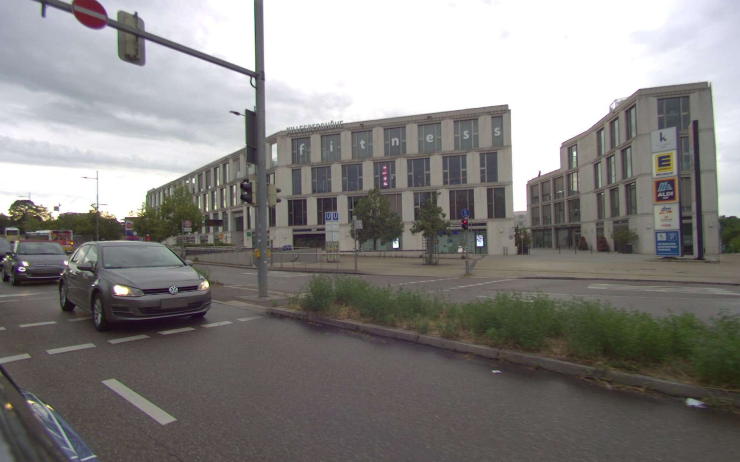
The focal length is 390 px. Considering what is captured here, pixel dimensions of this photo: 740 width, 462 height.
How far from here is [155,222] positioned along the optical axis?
35.1m

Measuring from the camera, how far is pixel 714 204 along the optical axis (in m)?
38.0

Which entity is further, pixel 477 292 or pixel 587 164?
pixel 587 164

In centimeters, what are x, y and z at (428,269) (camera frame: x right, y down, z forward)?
(335, 216, 2239)

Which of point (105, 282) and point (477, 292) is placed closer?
point (105, 282)

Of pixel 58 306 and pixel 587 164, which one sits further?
pixel 587 164

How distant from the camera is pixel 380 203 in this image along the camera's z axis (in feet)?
127

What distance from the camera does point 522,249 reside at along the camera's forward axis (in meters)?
42.6

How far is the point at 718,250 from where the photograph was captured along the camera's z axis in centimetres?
3776

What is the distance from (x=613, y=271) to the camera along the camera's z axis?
66.6 ft

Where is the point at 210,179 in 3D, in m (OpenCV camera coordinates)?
(-28.78, -8.95, 69.82)

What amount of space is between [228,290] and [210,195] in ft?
210

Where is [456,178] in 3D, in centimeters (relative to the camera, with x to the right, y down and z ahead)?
(1244, -738, 5614)

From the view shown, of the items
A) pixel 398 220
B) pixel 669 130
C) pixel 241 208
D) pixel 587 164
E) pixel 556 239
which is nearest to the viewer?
pixel 669 130

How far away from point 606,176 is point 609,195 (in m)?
2.41

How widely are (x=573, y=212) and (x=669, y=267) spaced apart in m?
39.1

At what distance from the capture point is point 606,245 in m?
47.6

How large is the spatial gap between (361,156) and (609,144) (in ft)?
98.8

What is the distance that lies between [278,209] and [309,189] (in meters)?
5.10

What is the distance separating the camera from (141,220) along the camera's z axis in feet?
131

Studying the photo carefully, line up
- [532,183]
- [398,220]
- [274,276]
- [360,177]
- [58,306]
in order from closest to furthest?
1. [58,306]
2. [274,276]
3. [398,220]
4. [360,177]
5. [532,183]

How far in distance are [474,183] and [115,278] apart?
137 ft

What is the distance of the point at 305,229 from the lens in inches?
1979
